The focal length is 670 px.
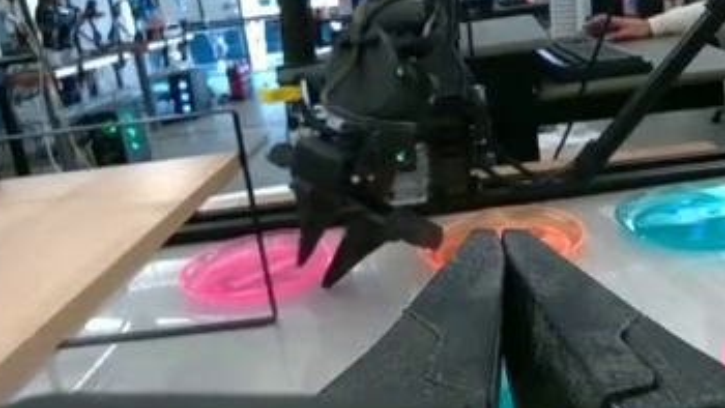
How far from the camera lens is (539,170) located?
2.675ft

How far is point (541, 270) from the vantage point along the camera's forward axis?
0.283 ft

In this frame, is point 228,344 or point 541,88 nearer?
point 228,344

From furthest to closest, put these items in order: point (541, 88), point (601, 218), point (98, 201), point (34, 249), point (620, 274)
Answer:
point (541, 88), point (601, 218), point (620, 274), point (98, 201), point (34, 249)

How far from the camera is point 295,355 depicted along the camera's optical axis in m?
0.525

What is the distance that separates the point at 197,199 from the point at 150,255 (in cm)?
7.8

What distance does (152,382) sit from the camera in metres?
0.531

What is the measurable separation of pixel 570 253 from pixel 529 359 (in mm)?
551

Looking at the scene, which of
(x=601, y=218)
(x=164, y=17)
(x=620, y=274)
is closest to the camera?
(x=620, y=274)

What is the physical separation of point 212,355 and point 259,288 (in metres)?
0.101

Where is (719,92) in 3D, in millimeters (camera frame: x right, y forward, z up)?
(579, 1017, 179)

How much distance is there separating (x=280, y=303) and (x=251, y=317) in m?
0.032

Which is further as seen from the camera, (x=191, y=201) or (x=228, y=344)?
(x=228, y=344)

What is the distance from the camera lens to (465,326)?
72mm

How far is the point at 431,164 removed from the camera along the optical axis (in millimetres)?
774

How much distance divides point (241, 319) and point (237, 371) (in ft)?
0.263

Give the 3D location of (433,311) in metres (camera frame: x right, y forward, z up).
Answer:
(0.008, 0.076, -0.012)

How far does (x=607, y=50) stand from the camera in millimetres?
1164

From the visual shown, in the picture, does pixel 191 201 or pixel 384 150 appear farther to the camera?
pixel 384 150

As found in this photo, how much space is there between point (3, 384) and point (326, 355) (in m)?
0.276

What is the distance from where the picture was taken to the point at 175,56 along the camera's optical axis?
492.6 centimetres

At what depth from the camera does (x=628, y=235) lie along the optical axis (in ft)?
2.020

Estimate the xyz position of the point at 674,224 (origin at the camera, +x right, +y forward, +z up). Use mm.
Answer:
(293, 603, -20)
